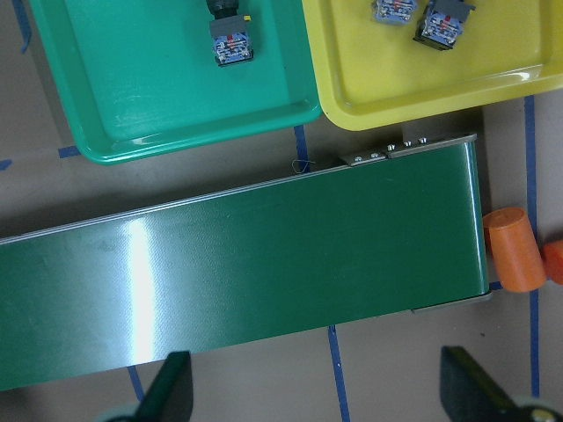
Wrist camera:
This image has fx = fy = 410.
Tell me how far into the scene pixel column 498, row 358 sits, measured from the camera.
Measured from the camera, pixel column 498, row 358 is 49.5 centimeters away.
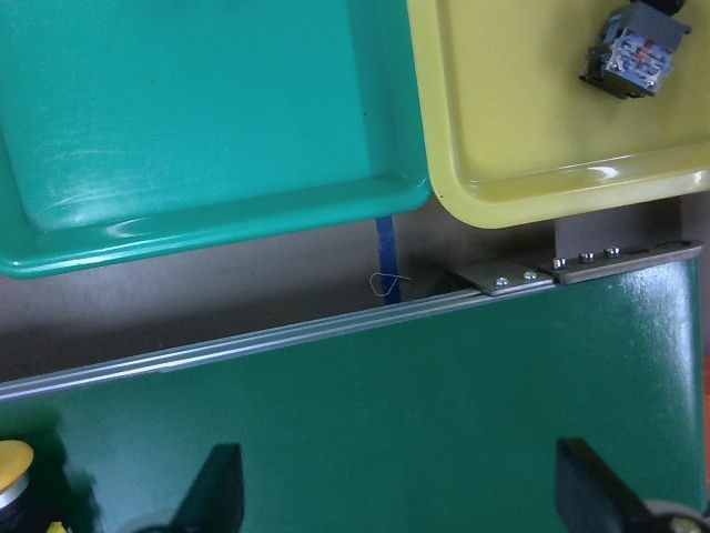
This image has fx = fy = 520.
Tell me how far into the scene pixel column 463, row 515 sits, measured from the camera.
Measured from the camera, pixel column 463, row 515 is 26.5 centimeters away.
